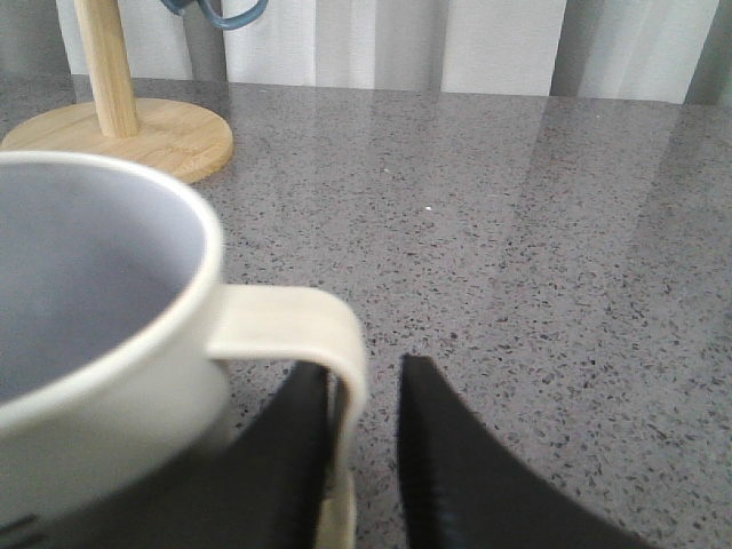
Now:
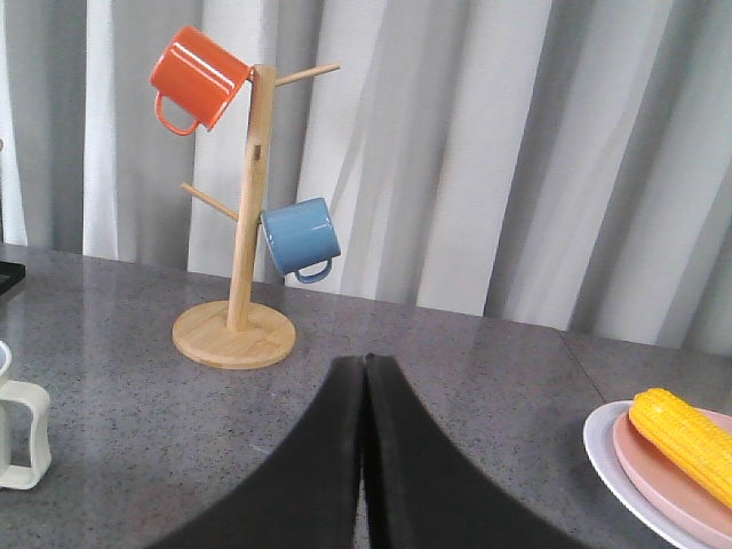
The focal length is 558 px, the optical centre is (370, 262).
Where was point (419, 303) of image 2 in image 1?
[445, 89]
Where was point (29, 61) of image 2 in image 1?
out of view
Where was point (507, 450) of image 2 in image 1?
[651, 285]
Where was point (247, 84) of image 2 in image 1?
out of view
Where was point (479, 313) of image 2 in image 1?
[545, 94]
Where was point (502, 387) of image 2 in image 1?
[609, 185]
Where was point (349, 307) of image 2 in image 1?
[331, 100]
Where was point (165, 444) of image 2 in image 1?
out of view
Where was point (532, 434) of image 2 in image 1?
[688, 253]
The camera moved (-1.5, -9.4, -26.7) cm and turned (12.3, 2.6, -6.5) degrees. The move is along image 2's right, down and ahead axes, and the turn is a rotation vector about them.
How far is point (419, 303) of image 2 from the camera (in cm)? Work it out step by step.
Same point in image 1: (445, 89)
Lens distortion: small
With the camera's turn undone = (445, 89) rotated by (-12.3, -2.6, 6.5) degrees = (428, 222)
Shift in y = 222 − 303 = -81 px
Pixels from centre = 222 − 262 = -40 px
Depth = (focal length × move down − pixels from centre × move ahead) ÷ shift = (558 × (-9.4) − (-40) × (-26.7)) ÷ (-81) = (-5245.2 − 1068) ÷ (-81) = -6313.2 ÷ (-81) = 77.9 cm
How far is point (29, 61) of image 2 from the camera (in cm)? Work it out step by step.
Same point in image 1: out of view, so can't triangulate
Depth ≈ 65.9 cm
